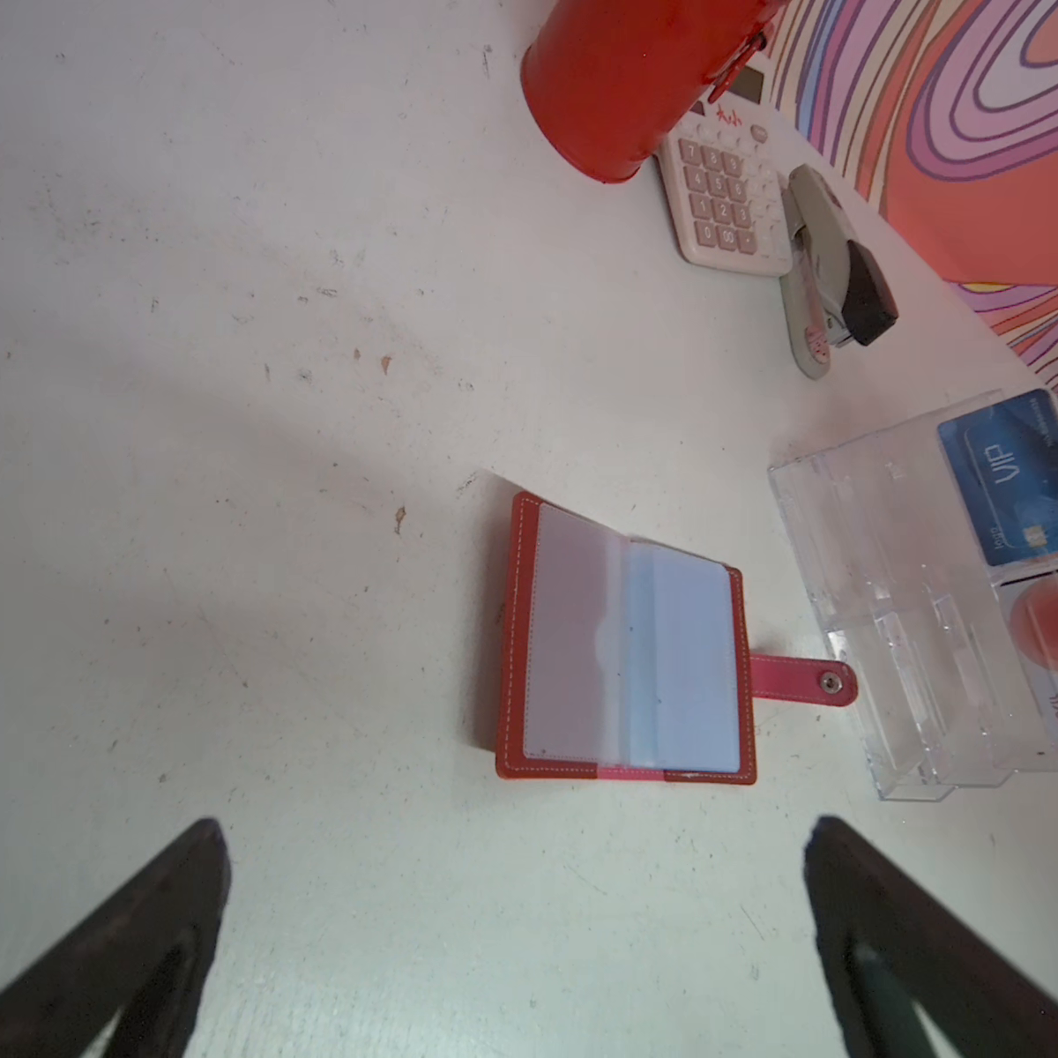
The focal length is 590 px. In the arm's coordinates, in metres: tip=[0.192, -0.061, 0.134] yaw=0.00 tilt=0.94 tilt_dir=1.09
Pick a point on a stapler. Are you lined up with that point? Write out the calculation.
Stapler: pixel (835, 265)
Spot straight below the gripper: (306, 800)
Error right in the image ≈ 0.317 m
Error up in the image ≈ 0.308 m
Image right, in the arm's axes = (cos(yaw), sin(yaw)) = (cos(0.00), sin(0.00)) = (1.000, 0.000)
Image up, in the arm's axes = (-sin(yaw), cos(yaw)) = (0.000, 1.000)
Move = error right × image right + error up × image up = 0.317 × (1.000, 0.000) + 0.308 × (0.000, 1.000) = (0.317, 0.308) m
New position = tip + move = (0.192, -0.061) + (0.317, 0.308) = (0.509, 0.247) m
Length of the move = √(0.317² + 0.308²) = 0.442 m
Lined up (within 0.02 m)? 0.442 ≥ 0.02, so no
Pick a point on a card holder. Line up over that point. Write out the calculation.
Card holder: pixel (628, 651)
Spot straight below the gripper: (306, 800)
Error right in the image ≈ 0.133 m
Error up in the image ≈ 0.052 m
Image right, in the arm's axes = (cos(yaw), sin(yaw)) = (cos(0.00), sin(0.00)) = (1.000, 0.000)
Image up, in the arm's axes = (-sin(yaw), cos(yaw)) = (0.000, 1.000)
Move = error right × image right + error up × image up = 0.133 × (1.000, 0.000) + 0.052 × (0.000, 1.000) = (0.133, 0.052) m
New position = tip + move = (0.192, -0.061) + (0.133, 0.052) = (0.325, -0.009) m
Length of the move = √(0.133² + 0.052²) = 0.143 m
Lined up to begin with (within 0.02 m)? 0.143 ≥ 0.02, so no
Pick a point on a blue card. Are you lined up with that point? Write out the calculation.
Blue card: pixel (1017, 477)
Spot straight below the gripper: (306, 800)
Error right in the image ≈ 0.367 m
Error up in the image ≈ 0.150 m
Image right, in the arm's axes = (cos(yaw), sin(yaw)) = (cos(0.00), sin(0.00)) = (1.000, 0.000)
Image up, in the arm's axes = (-sin(yaw), cos(yaw)) = (0.000, 1.000)
Move = error right × image right + error up × image up = 0.367 × (1.000, 0.000) + 0.150 × (0.000, 1.000) = (0.367, 0.150) m
New position = tip + move = (0.192, -0.061) + (0.367, 0.150) = (0.559, 0.089) m
Length of the move = √(0.367² + 0.150²) = 0.396 m
Lined up (within 0.02 m)? 0.396 ≥ 0.02, so no
